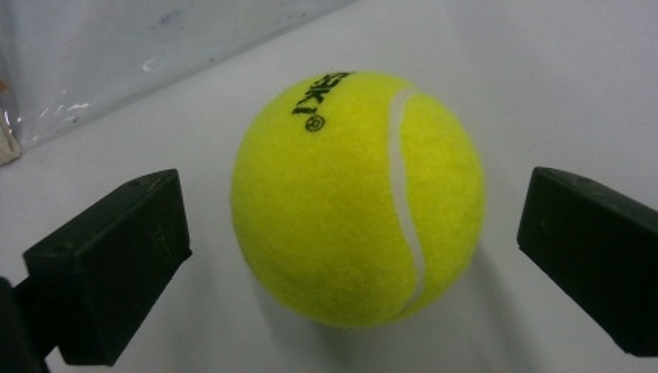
Check whether the distance from the camera to the spot at pixel (342, 104) exceeds 20 centimeters.
=> no
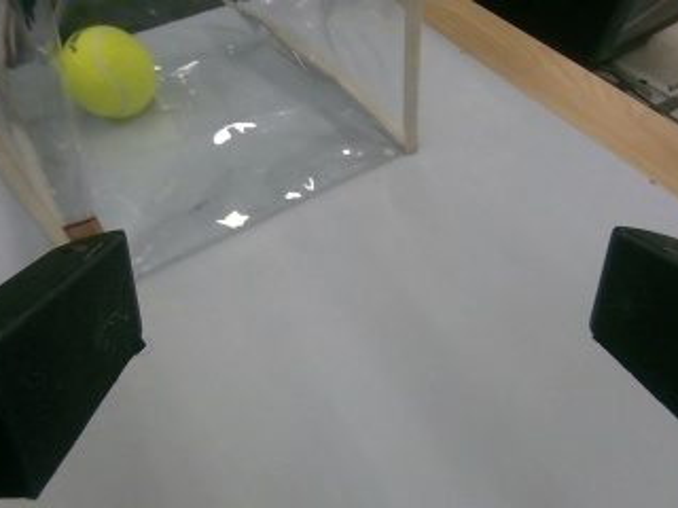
Check whether the distance from the camera to the spot at pixel (299, 202) exceeds 70 centimeters.
=> no
